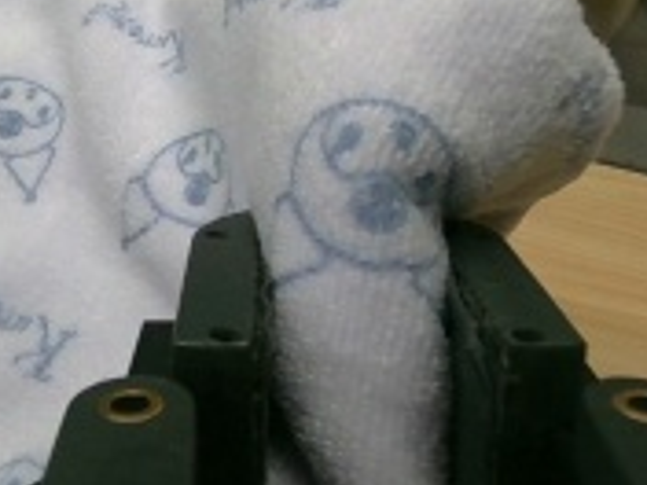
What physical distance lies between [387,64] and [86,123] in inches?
2.65

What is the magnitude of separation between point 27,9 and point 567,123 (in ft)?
0.390

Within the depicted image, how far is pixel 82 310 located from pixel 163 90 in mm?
43

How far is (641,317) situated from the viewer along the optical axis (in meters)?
0.392

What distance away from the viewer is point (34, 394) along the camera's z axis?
0.102 meters

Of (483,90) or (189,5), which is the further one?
(189,5)

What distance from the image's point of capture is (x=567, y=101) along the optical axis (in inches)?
3.58

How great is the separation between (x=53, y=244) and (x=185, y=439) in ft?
0.213

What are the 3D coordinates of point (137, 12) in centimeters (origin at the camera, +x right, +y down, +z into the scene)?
(-3.6, -4.5, 15.3)

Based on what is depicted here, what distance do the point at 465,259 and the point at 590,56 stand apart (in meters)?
0.026

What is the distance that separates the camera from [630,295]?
0.404 metres

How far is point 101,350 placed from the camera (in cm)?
10.4

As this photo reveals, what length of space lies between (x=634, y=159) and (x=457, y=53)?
1460 millimetres

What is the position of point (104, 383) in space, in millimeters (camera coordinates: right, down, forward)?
(-20, 13, 72)

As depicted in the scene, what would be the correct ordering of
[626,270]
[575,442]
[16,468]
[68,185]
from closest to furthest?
[575,442] → [16,468] → [68,185] → [626,270]

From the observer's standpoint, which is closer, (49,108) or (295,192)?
(295,192)

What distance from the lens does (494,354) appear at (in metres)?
0.076

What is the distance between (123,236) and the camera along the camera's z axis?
0.381 ft

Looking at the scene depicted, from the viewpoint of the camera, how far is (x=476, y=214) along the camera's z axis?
0.329 feet

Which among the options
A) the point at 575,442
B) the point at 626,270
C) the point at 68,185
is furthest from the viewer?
the point at 626,270

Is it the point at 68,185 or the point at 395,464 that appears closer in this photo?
the point at 395,464

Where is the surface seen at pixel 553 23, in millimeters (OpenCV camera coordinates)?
(25, -24, 89)

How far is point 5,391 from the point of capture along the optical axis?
10.4 centimetres
